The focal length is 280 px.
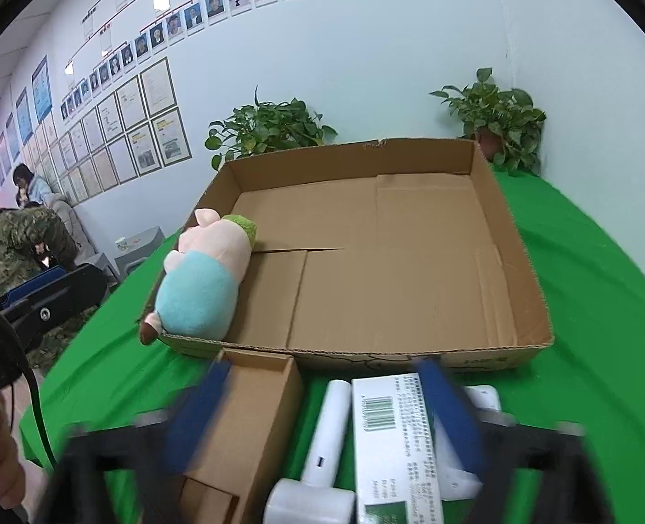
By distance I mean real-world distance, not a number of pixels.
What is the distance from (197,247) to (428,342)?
0.978ft

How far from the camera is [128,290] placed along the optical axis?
533 millimetres

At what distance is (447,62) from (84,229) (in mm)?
3187

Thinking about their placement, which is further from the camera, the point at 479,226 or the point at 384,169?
the point at 384,169

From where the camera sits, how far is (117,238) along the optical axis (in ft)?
6.63

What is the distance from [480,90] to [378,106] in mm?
477

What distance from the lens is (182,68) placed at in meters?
1.17

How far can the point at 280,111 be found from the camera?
109.6 centimetres

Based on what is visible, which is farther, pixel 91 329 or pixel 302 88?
pixel 302 88

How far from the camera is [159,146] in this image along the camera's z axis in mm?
1468

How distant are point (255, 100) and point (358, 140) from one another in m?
0.56

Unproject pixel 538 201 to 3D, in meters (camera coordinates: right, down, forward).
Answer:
(0.601, -0.182, 0.609)

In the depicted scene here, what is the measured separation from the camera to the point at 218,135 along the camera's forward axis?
1.36 metres

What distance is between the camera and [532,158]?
823 mm

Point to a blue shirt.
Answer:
(206, 281)

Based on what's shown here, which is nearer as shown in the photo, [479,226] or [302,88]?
[479,226]

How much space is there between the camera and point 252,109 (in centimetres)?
114.0

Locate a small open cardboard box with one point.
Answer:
[249,428]

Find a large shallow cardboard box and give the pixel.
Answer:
(511,258)

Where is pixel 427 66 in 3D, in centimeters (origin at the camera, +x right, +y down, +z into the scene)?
(46.2, -88.5, 97.5)
